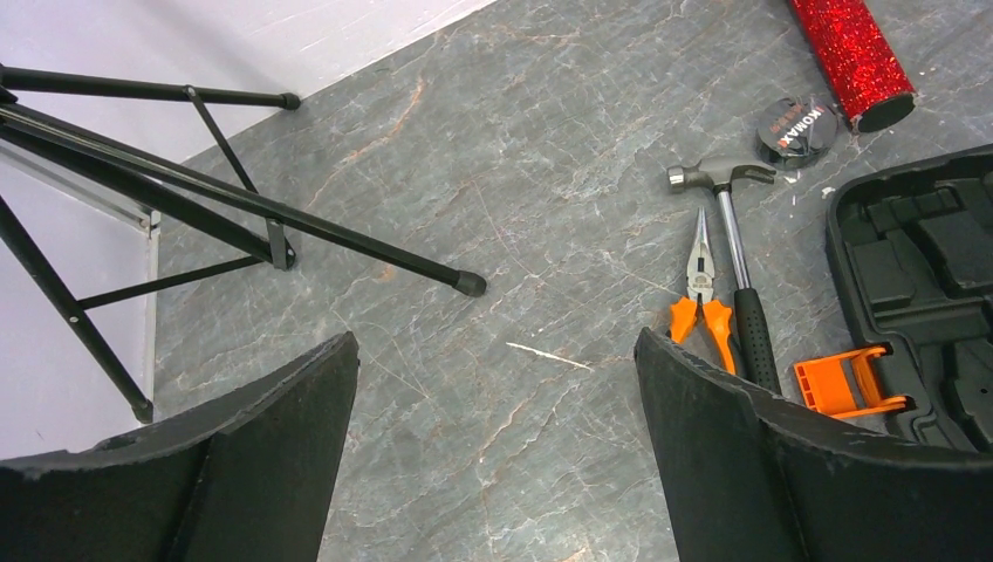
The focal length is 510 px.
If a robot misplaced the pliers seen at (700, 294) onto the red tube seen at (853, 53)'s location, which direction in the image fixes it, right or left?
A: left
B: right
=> A: left
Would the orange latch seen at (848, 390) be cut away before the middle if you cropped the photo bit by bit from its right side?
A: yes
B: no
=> A: yes
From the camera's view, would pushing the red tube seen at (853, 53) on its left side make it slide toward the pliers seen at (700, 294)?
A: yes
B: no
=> B: no
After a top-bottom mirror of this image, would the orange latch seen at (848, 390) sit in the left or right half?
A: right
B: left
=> A: right
